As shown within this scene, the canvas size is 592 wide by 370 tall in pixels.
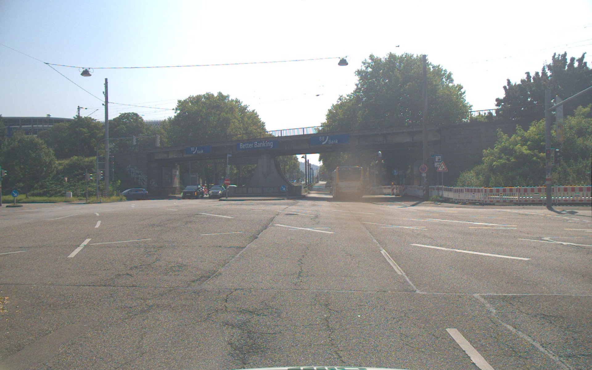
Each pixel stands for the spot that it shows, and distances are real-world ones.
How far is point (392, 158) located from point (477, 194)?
4525cm

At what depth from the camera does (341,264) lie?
9.24 metres

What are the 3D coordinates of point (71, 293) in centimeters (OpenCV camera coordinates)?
(-321, 149, 696)

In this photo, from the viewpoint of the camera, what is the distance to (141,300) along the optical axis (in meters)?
6.70

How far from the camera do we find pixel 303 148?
56.7 meters

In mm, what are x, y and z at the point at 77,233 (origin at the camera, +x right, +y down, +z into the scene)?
(-6406, 1418, 14297)

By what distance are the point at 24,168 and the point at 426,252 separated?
67437mm

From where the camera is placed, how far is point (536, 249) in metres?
11.2

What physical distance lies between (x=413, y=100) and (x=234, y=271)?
74.7m

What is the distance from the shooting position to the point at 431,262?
9462 mm

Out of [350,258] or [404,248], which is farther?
[404,248]

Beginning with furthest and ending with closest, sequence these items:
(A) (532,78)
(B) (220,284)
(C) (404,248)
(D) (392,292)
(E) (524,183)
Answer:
1. (A) (532,78)
2. (E) (524,183)
3. (C) (404,248)
4. (B) (220,284)
5. (D) (392,292)

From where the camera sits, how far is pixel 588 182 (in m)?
30.5

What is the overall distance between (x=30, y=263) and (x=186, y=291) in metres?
4.30

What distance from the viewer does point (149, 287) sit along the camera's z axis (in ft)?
23.9

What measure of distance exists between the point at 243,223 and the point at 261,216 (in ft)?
8.05

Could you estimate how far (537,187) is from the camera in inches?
1195

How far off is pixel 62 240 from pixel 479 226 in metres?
12.6

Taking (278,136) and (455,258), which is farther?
(278,136)

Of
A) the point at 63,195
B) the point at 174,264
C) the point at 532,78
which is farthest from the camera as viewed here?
the point at 63,195

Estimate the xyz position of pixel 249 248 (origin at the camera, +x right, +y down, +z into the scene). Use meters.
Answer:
(-1.15, 1.43, 11.29)

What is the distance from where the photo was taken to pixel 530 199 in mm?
30675

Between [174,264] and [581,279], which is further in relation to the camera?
[174,264]
